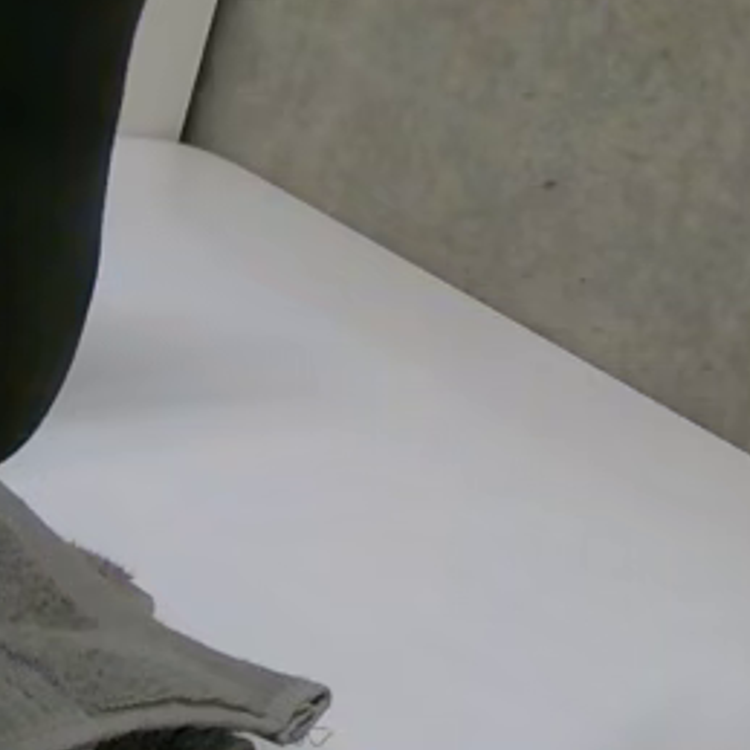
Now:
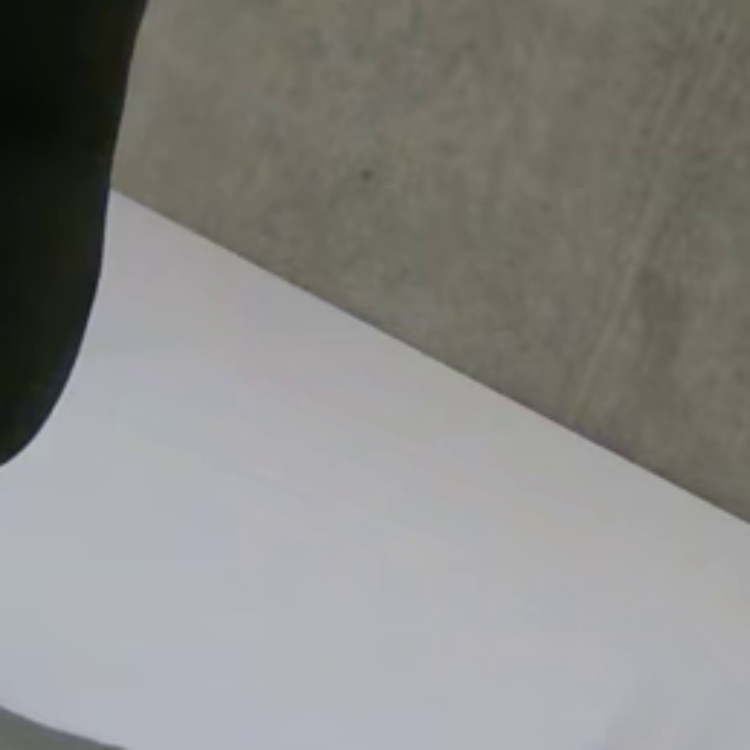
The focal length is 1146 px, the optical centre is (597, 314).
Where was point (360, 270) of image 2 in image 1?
[537, 283]
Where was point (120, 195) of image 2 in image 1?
[302, 203]
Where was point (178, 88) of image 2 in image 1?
[367, 98]
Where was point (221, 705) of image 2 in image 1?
[398, 676]
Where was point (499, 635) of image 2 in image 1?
[688, 644]
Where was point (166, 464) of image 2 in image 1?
[344, 442]
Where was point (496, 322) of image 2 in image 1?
[677, 340]
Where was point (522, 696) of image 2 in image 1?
[716, 708]
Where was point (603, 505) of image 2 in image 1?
out of view
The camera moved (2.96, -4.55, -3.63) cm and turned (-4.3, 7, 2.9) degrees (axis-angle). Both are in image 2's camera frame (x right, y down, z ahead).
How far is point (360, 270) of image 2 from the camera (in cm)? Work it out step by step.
Same point in image 1: (537, 283)
Lens distortion: small
Corrected for the turn = (537, 283) rotated by (4.3, -7, -2.9) degrees = (391, 202)
Shift in y = 202 - 270 = -68 px
Pixels from centre = 202 - 314 = -112 px
Depth = (focal length * move down - pixels from centre * move ahead) / shift = (1146 * (-4.55) - (-112) * (-3.63)) / (-68) = (-5214.3 - 406.56) / (-68) = -5620.86 / (-68) = 82.7 cm
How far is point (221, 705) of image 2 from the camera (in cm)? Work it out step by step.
Same point in image 1: (398, 676)
Lens distortion: small
Corrected for the turn = (398, 676) rotated by (4.3, -7, -2.9) degrees = (273, 605)
Shift in y = 605 - 705 = -100 px
Pixels from centre = 605 - 314 = 291 px
Depth = (focal length * move down - pixels from centre * move ahead) / shift = (1146 * (-4.55) - 291 * (-3.63)) / (-100) = (-5214.3 - (-1056.33)) / (-100) = -4157.97 / (-100) = 41.6 cm
